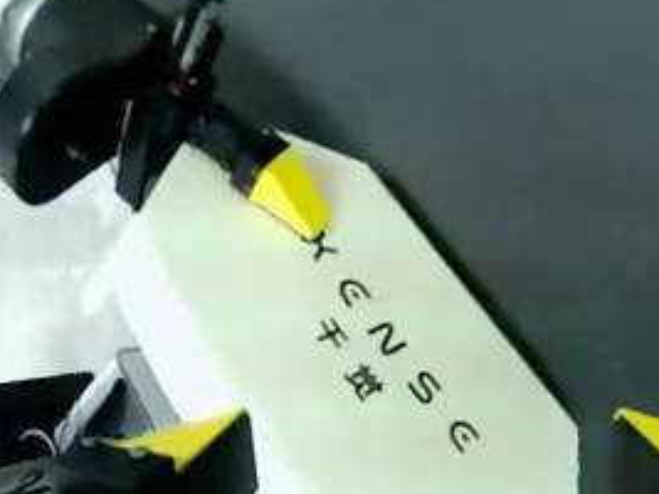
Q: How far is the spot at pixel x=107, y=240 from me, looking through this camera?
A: 1611 mm.
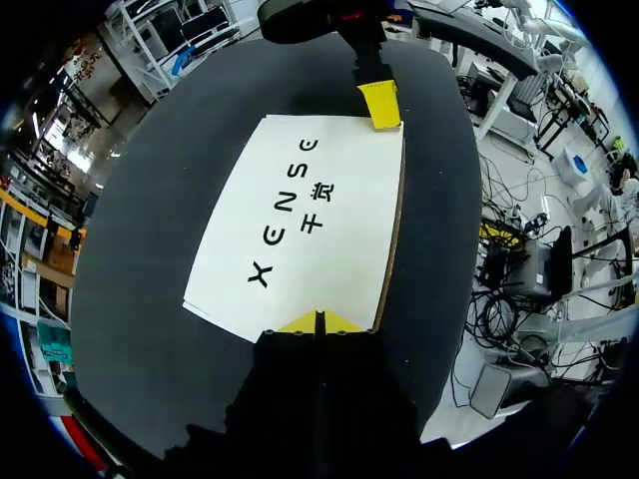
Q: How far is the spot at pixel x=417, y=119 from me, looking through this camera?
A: 217 mm.
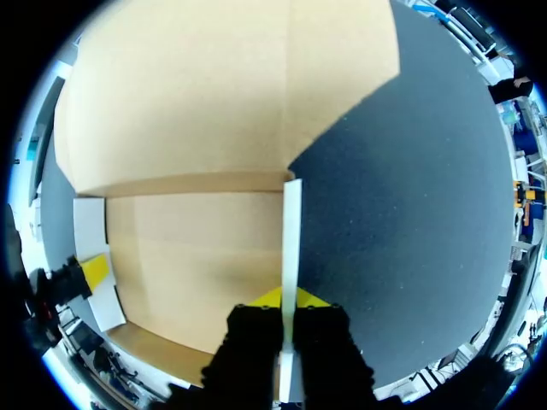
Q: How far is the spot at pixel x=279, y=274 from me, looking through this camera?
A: 113 mm.
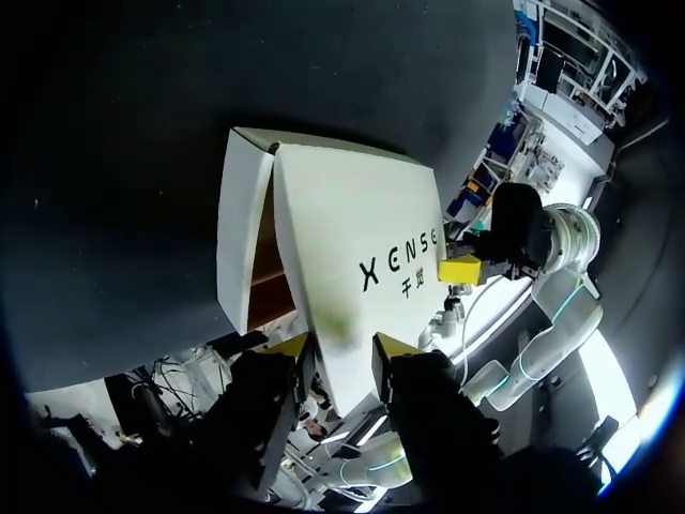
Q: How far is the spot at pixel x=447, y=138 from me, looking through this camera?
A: 292 mm.
